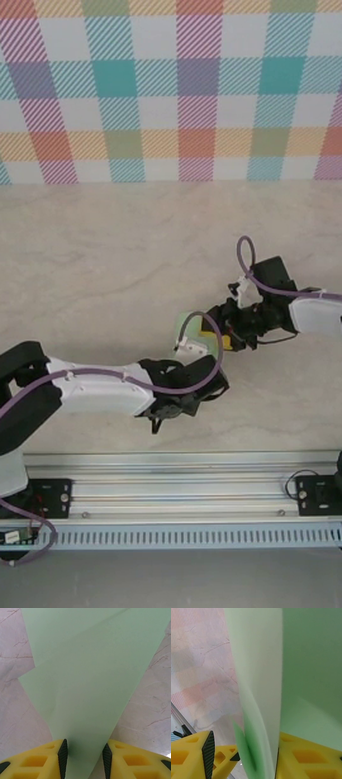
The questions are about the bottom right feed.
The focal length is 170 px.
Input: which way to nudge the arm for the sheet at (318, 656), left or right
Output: Right!
